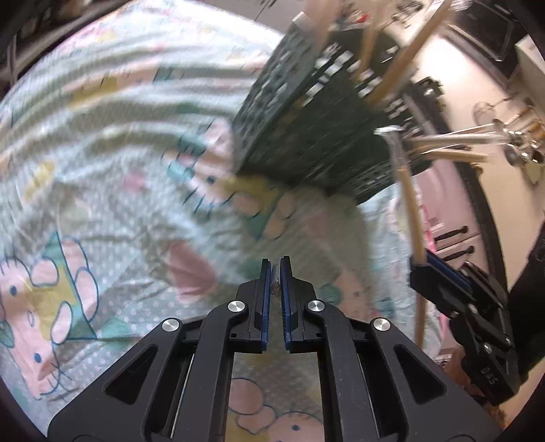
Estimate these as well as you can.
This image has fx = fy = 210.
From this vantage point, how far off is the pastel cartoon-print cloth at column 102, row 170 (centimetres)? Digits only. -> 10.5
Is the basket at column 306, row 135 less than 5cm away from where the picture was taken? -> no
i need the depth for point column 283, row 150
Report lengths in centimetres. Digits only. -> 14.6
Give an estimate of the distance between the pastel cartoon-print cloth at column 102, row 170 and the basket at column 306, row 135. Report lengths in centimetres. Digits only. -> 14.2
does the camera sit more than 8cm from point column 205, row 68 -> yes
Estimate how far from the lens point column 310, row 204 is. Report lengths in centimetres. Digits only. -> 19.4
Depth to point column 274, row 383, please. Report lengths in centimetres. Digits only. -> 11.2
